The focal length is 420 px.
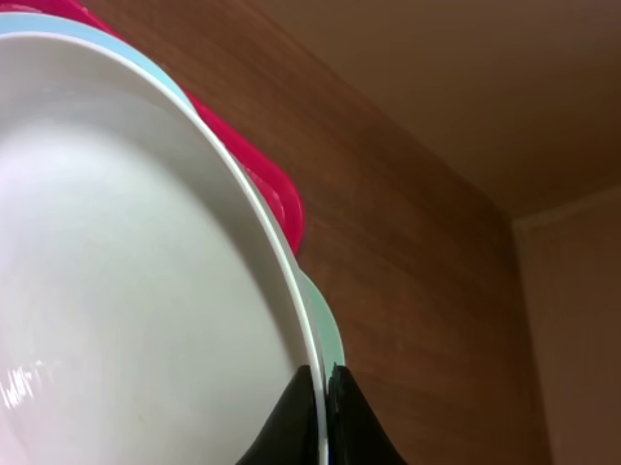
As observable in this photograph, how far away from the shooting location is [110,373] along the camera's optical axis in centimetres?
14.0

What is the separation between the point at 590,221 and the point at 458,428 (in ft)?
1.521

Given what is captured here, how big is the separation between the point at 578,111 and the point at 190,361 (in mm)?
661

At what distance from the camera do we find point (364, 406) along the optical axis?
7.2 cm

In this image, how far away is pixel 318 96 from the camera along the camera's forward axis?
20.85 inches

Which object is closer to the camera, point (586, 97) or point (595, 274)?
point (586, 97)

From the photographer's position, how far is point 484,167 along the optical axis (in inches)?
27.94

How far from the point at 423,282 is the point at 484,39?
315 mm

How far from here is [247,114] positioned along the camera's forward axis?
0.433 meters

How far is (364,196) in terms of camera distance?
52.0cm

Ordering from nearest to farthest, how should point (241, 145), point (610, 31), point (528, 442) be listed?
point (241, 145)
point (610, 31)
point (528, 442)

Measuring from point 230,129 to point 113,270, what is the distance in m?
0.280

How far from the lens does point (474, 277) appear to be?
2.122 feet

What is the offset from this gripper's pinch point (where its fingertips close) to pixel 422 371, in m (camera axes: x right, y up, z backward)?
(0.127, -0.126, -0.386)

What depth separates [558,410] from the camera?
645 millimetres

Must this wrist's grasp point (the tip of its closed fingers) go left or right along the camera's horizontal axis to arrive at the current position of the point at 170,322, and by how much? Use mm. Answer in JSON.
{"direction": "left", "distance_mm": 47}

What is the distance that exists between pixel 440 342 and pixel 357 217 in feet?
0.631

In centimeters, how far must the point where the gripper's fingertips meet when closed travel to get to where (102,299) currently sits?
8.7

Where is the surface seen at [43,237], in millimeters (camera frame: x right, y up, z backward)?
(-94, -2, -150)

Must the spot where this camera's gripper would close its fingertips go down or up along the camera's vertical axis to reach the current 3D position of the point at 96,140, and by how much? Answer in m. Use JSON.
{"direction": "up", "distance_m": 0.067}

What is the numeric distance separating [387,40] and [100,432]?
1.715 feet

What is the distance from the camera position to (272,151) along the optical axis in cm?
43.7

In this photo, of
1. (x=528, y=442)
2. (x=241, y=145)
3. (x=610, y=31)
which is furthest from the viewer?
(x=528, y=442)

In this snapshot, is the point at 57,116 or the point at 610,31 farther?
the point at 610,31

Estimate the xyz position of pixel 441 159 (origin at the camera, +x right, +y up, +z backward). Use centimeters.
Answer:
(22.3, 12.4, -70.3)

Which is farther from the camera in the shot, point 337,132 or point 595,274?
point 595,274

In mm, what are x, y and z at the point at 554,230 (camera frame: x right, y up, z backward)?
(450, 4, -756)
